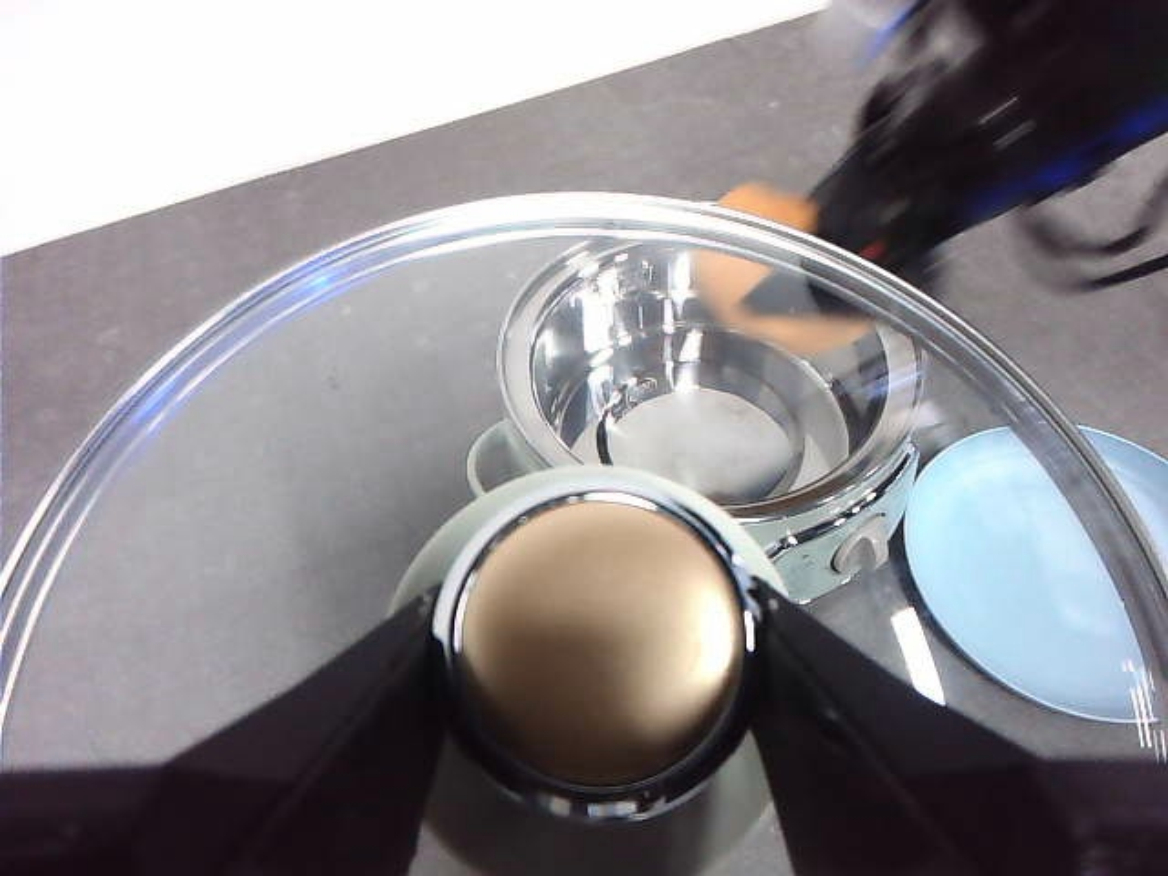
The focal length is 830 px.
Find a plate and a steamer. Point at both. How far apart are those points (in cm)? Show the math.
Plate: pixel (1022, 568), depth: about 51.6 cm
Steamer: pixel (712, 391), depth: about 54.1 cm
Offset in the image plane: about 21.8 cm
Depth offset = 54.1 - 51.6 = 2.5 cm
Distance = sqrt(offset in the image plane^2 + depth offset^2) = sqrt(21.8^2 + 2.5^2) = 21.9 cm
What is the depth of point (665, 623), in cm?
10.3
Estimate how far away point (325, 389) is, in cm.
64.9
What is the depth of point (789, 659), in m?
0.10
